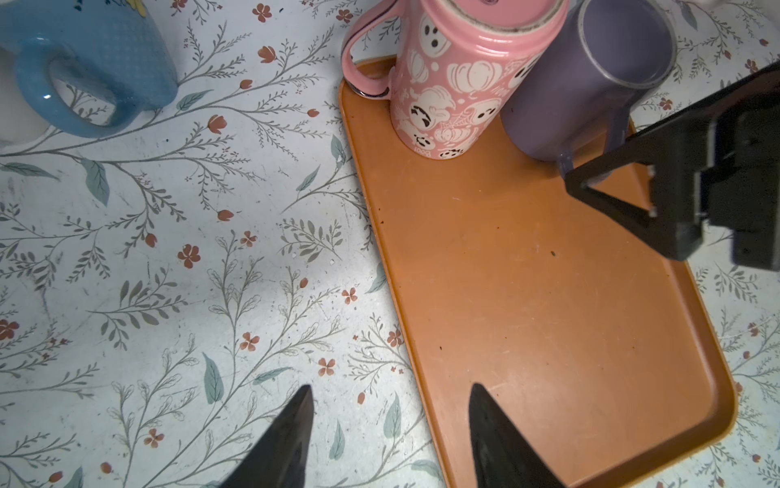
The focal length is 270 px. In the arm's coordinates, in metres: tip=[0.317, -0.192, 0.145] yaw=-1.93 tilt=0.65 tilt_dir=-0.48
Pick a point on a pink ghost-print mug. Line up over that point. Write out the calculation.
Pink ghost-print mug: at (456, 84)
Where the gripper would land: (372, 341)
Error right in the image ≈ 0.044 m
Error up in the image ≈ 0.146 m
Image right, in the arm's axes = (cos(yaw), sin(yaw)) = (cos(-1.93), sin(-1.93)) = (-0.352, -0.936)
Image up, in the arm's axes = (-sin(yaw), cos(yaw)) = (0.936, -0.352)
Move = error right × image right + error up × image up = 0.044 × (-0.352, -0.936) + 0.146 × (0.936, -0.352) = (0.121, -0.093) m
New position = tip + move = (0.317, -0.192) + (0.121, -0.093) = (0.438, -0.285) m
Distance to move = √(0.121² + (-0.093)²) = 0.153 m
Already lined up (within 0.02 m)? 0.153 ≥ 0.02, so no
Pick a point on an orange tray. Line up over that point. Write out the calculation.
Orange tray: at (549, 316)
Where the gripper would land: (372, 341)
Error right in the image ≈ 0.155 m
Error up in the image ≈ 0.018 m
Image right, in the arm's axes = (cos(yaw), sin(yaw)) = (cos(-1.93), sin(-1.93)) = (-0.352, -0.936)
Image up, in the arm's axes = (-sin(yaw), cos(yaw)) = (0.936, -0.352)
Move = error right × image right + error up × image up = 0.155 × (-0.352, -0.936) + 0.018 × (0.936, -0.352) = (-0.038, -0.151) m
New position = tip + move = (0.317, -0.192) + (-0.038, -0.151) = (0.279, -0.343) m
Distance to move = √((-0.038)² + (-0.151)²) = 0.156 m
Already lined up (within 0.02 m)? 0.156 ≥ 0.02, so no
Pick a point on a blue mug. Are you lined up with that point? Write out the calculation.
Blue mug: at (97, 55)
Where the gripper would land: (372, 341)
Error right in the image ≈ -0.171 m
Error up in the image ≈ 0.169 m
Image right, in the arm's axes = (cos(yaw), sin(yaw)) = (cos(-1.93), sin(-1.93)) = (-0.352, -0.936)
Image up, in the arm's axes = (-sin(yaw), cos(yaw)) = (0.936, -0.352)
Move = error right × image right + error up × image up = -0.171 × (-0.352, -0.936) + 0.169 × (0.936, -0.352) = (0.218, 0.101) m
New position = tip + move = (0.317, -0.192) + (0.218, 0.101) = (0.535, -0.091) m
Distance to move = √(0.218² + 0.101²) = 0.240 m
Lined up (within 0.02 m)? 0.240 ≥ 0.02, so no
